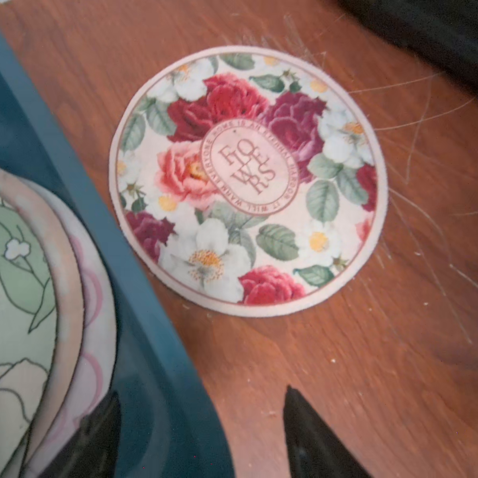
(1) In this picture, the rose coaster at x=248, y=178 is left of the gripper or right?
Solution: Right
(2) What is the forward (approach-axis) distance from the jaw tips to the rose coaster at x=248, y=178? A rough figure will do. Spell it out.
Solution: Twelve centimetres
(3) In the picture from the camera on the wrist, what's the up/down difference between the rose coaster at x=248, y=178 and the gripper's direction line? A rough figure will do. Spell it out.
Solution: Up: four centimetres
